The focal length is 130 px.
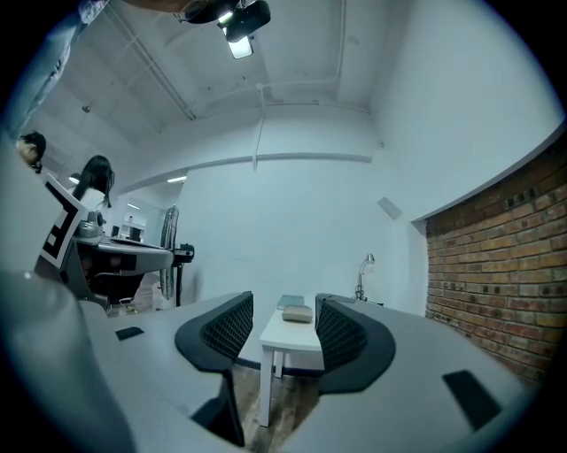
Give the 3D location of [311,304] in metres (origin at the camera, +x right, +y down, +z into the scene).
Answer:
(0.198, 0.581, 0.920)

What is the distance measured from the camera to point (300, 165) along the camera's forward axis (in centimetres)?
126.3

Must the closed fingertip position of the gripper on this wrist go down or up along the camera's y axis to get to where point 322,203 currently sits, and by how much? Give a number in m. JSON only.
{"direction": "up", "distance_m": 0.270}

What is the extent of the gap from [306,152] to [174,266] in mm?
1571

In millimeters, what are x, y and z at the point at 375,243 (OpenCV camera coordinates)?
(757, 135, 1002)

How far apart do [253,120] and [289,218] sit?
1.415 metres

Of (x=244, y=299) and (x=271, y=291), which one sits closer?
(x=244, y=299)

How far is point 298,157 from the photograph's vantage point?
127.5 centimetres

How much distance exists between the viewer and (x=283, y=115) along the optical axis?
1.401 metres

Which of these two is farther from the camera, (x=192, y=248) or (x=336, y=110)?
(x=336, y=110)

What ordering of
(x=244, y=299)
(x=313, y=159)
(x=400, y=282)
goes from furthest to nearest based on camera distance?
(x=313, y=159)
(x=400, y=282)
(x=244, y=299)

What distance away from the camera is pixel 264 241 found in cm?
112.4

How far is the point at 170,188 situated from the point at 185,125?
1.209 meters

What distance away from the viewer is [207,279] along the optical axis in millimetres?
1106

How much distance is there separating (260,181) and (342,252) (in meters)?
0.988

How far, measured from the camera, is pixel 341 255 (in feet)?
3.341

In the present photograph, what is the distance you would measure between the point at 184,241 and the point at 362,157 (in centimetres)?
204.7

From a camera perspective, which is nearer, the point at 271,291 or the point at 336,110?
the point at 271,291

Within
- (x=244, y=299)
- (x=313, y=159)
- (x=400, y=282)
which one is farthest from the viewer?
(x=313, y=159)

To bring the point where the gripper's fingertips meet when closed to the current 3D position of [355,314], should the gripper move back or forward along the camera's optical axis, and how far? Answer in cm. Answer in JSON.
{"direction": "back", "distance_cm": 4.7}

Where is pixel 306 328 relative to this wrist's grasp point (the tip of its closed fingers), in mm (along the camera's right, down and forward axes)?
(111, 426, 438)

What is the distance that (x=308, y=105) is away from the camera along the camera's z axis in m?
1.400

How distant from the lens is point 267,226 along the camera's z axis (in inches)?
45.45

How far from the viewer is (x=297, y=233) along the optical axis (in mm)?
1107

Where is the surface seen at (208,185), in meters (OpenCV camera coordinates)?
(-0.859, -0.478, 1.356)

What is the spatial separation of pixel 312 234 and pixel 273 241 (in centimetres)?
32.9

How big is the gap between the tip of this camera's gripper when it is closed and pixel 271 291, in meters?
1.027
